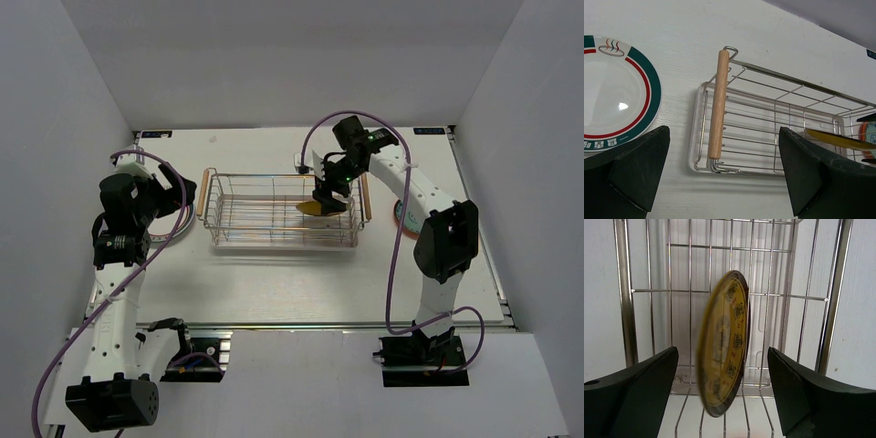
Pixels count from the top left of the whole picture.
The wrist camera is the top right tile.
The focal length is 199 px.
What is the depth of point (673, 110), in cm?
40.0
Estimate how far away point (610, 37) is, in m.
0.381
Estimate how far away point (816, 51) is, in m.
0.638
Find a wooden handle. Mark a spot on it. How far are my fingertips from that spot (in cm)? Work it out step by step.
Where the fingertips would meet: at (723, 130), depth ≈ 14.9 cm
Wooden handle: at (717, 104), depth ≈ 24.6 cm
Ahead = object depth - fingertip depth = 24.6 - 14.9 = 9.7 cm
Right of the fingertips ≈ -1.0 cm
Down from the fingertips ≈ -2.2 cm
Total distance = sqrt(ahead^2 + right^2 + down^2) = sqrt(9.7^2 + (-1.0)^2 + (-2.2)^2) = 10.0 cm
